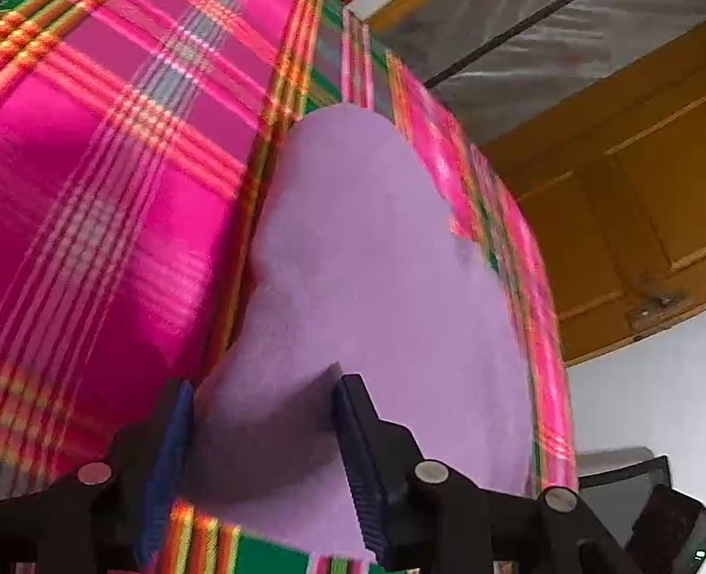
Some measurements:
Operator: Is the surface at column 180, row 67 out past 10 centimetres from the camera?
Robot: yes
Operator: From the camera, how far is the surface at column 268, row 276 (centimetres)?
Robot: 12.8 centimetres
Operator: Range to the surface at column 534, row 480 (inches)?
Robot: 15.5 inches
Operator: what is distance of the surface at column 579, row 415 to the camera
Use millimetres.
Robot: 1220 millimetres
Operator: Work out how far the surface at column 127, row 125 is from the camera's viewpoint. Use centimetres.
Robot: 15.9 centimetres
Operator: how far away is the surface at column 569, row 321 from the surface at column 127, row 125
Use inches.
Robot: 49.2 inches
